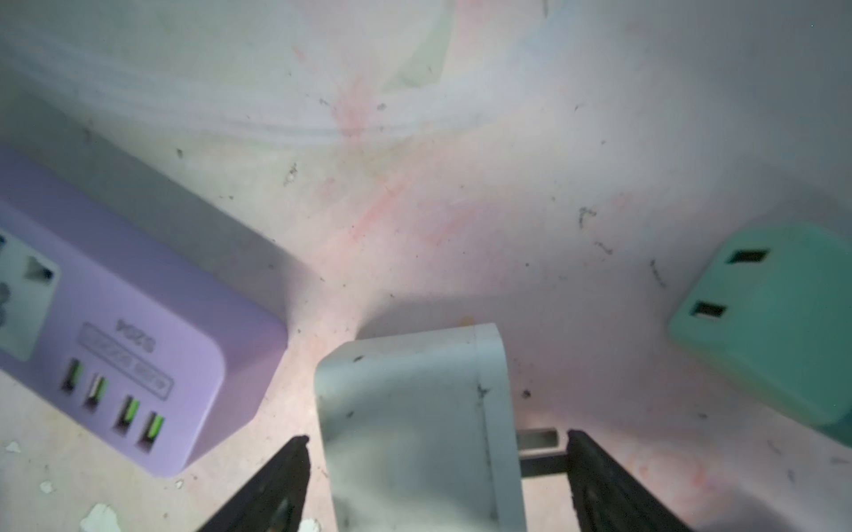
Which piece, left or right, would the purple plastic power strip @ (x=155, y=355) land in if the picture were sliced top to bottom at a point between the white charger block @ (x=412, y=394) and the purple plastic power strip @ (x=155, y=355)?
left
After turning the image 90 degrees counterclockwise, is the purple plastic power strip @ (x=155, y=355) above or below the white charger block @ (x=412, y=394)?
below
